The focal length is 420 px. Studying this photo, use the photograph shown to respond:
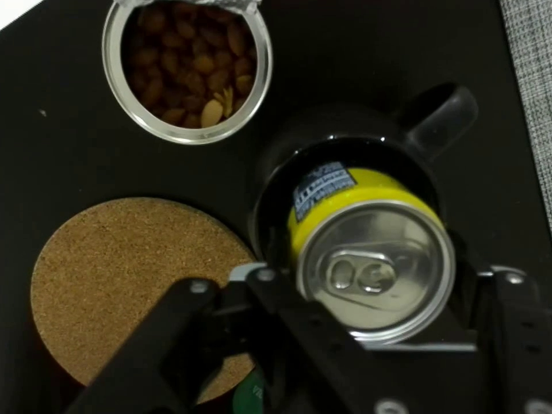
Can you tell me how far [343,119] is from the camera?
196 mm

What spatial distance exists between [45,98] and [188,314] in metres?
0.244

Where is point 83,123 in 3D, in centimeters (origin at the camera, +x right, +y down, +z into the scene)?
(-13.0, -5.7, 28.8)

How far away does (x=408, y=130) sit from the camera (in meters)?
0.199

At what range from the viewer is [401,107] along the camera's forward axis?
0.252 meters

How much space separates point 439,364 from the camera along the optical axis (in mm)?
91

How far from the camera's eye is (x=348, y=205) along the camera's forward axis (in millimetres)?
140

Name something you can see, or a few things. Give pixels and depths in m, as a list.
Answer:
- can [372,270]: 0.144 m

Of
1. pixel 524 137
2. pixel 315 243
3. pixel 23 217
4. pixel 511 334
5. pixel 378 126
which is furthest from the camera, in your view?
pixel 23 217

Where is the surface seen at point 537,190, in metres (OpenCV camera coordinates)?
(0.186, -0.012, 0.296)

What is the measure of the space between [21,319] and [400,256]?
0.321 meters

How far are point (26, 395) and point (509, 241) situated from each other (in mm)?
412

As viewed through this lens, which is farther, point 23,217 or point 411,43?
point 23,217

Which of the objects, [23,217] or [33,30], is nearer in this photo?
[33,30]

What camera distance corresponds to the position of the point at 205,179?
0.298m

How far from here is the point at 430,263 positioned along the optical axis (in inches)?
5.62

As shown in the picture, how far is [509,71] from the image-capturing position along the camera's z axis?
0.271 m

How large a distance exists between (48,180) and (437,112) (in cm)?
26.0
